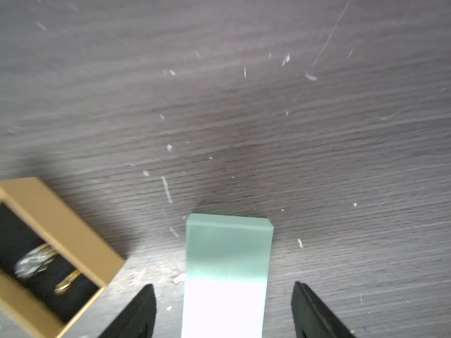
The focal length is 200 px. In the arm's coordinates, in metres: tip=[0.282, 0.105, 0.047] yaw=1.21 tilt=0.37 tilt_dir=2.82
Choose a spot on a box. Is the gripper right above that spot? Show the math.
Box: pixel (11, 201)
Where the gripper would land: (232, 266)
Offset right in the picture ≈ -0.116 m
Offset up in the picture ≈ 0.036 m
Picture right, in the arm's axes = (cos(yaw), sin(yaw)) = (cos(1.21), sin(1.21)) = (0.353, 0.936)
Picture up, in the arm's axes = (-sin(yaw), cos(yaw)) = (-0.936, 0.353)
Move = offset right × picture right + offset up × picture up = -0.116 × (0.353, 0.936) + 0.036 × (-0.936, 0.353) = (-0.075, -0.096) m
Target = tip + move = (0.282, 0.105) + (-0.075, -0.096) = (0.207, 0.009) m
Distance to move = √((-0.075)² + (-0.096)²) = 0.122 m
Lined up (within 0.02 m)? 0.122 ≥ 0.02, so no
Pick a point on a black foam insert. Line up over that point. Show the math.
Black foam insert: pixel (3, 240)
Where the gripper would land: (232, 266)
Offset right in the picture ≈ -0.142 m
Offset up in the picture ≈ 0.011 m
Picture right, in the arm's axes = (cos(yaw), sin(yaw)) = (cos(1.21), sin(1.21)) = (0.353, 0.936)
Picture up, in the arm's axes = (-sin(yaw), cos(yaw)) = (-0.936, 0.353)
Move = offset right × picture right + offset up × picture up = -0.142 × (0.353, 0.936) + 0.011 × (-0.936, 0.353) = (-0.060, -0.129) m
Target = tip + move = (0.282, 0.105) + (-0.060, -0.129) = (0.222, -0.024) m
Distance to move = √((-0.060)² + (-0.129)²) = 0.142 m
Lined up before the move (within 0.02 m)? 0.142 ≥ 0.02, so no
